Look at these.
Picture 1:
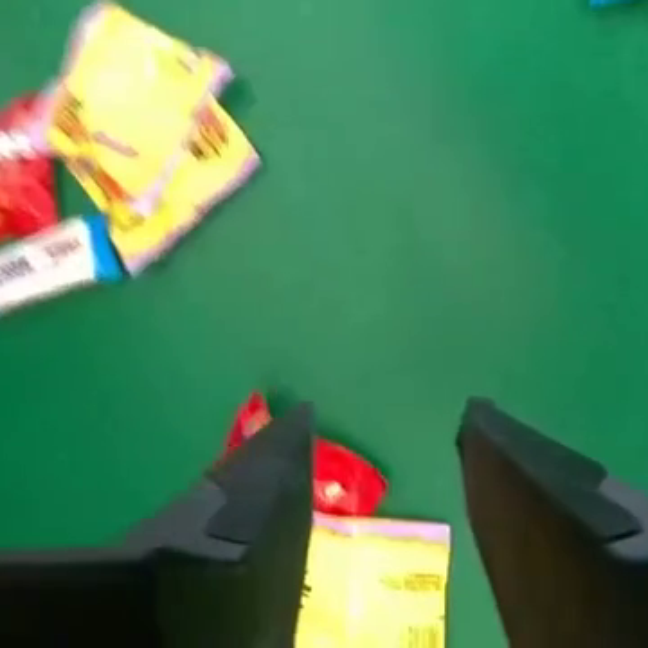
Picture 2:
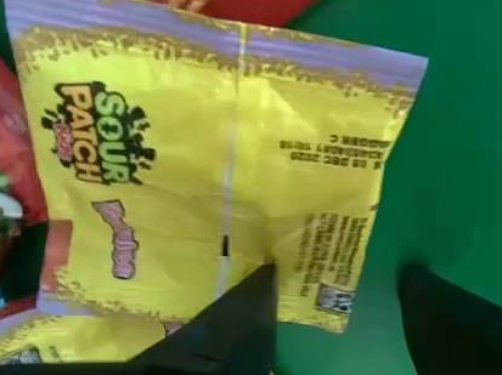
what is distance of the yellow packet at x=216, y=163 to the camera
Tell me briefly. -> The camera is 8.7 centimeters from the yellow packet at x=216, y=163.
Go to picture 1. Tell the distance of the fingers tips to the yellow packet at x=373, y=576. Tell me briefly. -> Looks like 14.9 centimeters.
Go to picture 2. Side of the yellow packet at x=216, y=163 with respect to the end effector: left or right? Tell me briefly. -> Should be left.
